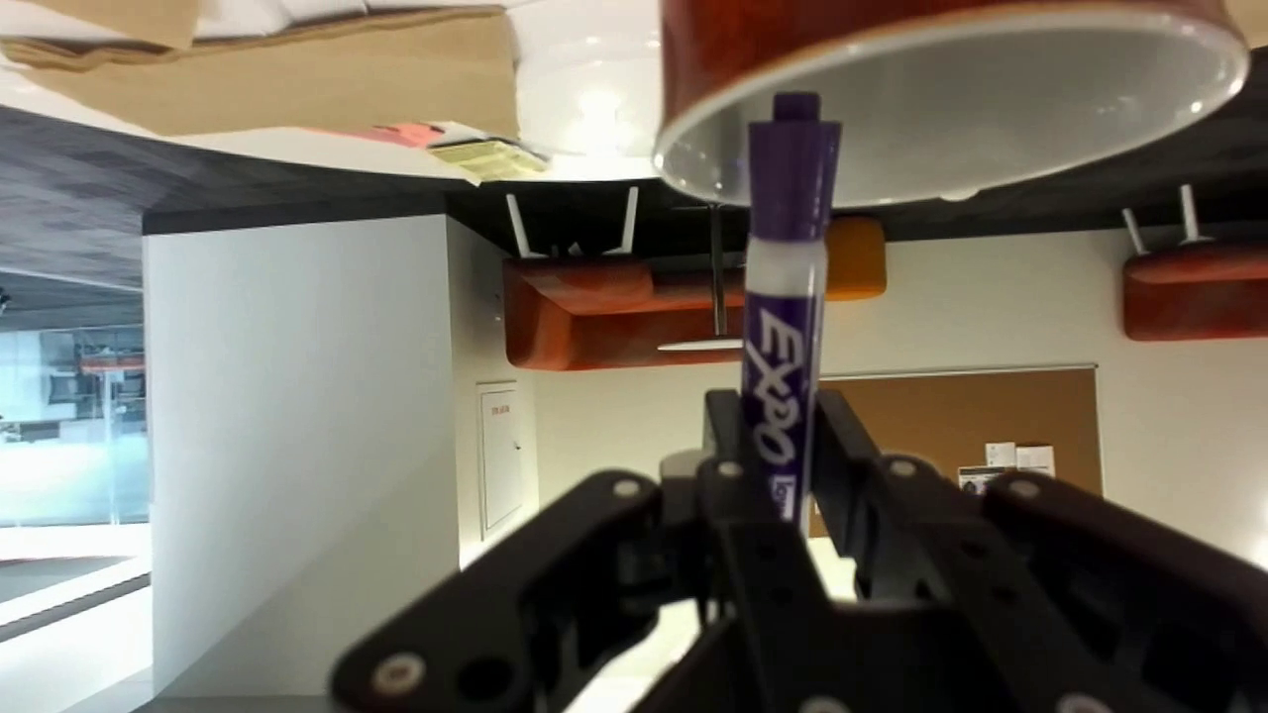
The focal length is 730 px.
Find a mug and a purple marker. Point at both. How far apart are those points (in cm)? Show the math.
Mug: at (984, 92), depth ≈ 14.9 cm
Purple marker: at (794, 142), depth ≈ 13.3 cm
Offset across the image ≈ 4.5 cm
Depth offset = 14.9 − 13.3 = 1.6 cm
Distance = √(offset across the image² + depth offset²) = √(4.5² + 1.6²) = 4.8 cm
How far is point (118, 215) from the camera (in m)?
3.485
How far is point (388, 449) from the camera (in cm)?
337.1
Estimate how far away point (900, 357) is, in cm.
444.1
